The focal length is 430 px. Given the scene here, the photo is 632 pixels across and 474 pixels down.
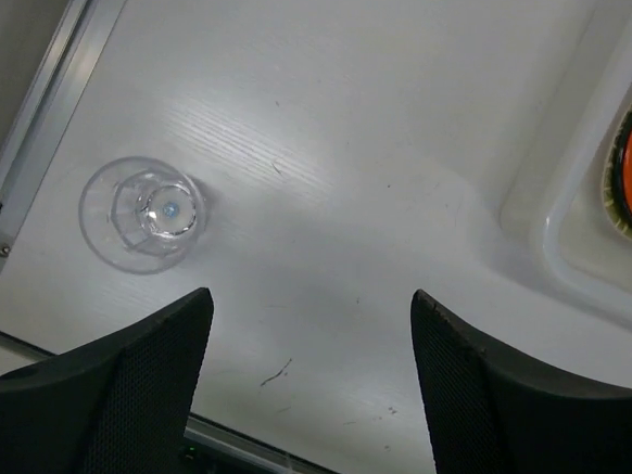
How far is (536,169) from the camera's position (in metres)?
0.401

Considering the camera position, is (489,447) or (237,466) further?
(237,466)

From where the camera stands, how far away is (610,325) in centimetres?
43.3

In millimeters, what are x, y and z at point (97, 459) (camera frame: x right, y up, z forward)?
(-38, -39, 74)

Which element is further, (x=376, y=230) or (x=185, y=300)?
(x=376, y=230)

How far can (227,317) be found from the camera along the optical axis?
403 mm

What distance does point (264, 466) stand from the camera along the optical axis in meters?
0.416

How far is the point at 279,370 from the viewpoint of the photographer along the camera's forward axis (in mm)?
412

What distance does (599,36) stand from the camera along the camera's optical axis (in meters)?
0.393

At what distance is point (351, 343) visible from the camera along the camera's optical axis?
414 mm

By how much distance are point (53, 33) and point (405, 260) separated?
1.212ft

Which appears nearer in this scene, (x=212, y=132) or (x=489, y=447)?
(x=489, y=447)

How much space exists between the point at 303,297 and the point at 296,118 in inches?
6.52

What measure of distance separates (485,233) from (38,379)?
403mm

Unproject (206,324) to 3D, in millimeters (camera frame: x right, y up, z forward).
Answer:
(-35, -29, 139)

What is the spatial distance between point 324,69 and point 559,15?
8.94 inches

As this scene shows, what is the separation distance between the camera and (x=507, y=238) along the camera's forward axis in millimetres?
414

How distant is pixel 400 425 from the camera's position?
42.7 cm

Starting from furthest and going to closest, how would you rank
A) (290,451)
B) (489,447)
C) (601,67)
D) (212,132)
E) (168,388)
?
(290,451)
(212,132)
(601,67)
(168,388)
(489,447)

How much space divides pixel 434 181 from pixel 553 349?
0.218 m

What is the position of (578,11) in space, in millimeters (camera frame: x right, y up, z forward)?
(245, 211, 394)

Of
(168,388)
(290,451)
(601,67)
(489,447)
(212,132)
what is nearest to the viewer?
(489,447)

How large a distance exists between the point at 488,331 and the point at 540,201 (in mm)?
175
